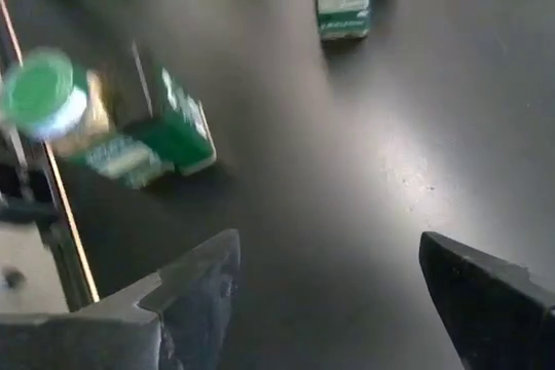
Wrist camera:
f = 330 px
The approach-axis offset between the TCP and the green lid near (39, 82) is 0.099 metres.
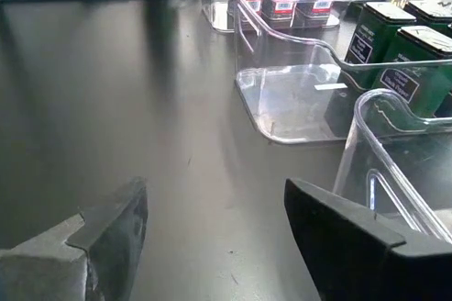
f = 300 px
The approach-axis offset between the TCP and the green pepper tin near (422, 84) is 0.170 metres.
